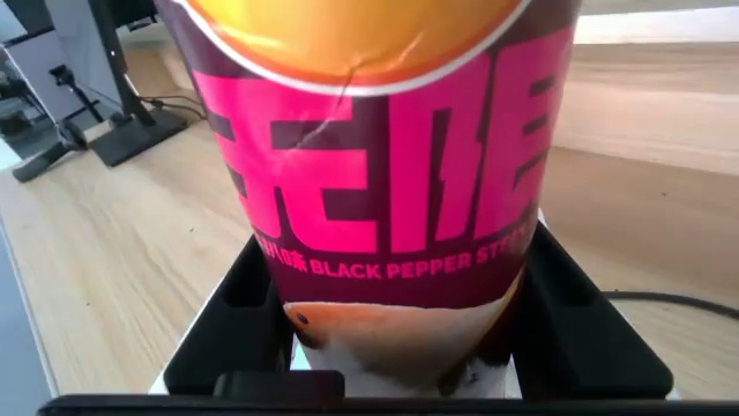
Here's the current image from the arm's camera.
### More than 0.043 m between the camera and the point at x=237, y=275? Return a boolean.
True

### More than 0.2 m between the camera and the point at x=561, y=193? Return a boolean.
True

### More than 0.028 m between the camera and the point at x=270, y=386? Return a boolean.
True

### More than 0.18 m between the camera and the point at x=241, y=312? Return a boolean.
False

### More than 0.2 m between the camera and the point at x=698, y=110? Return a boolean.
True

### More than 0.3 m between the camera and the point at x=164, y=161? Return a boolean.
True

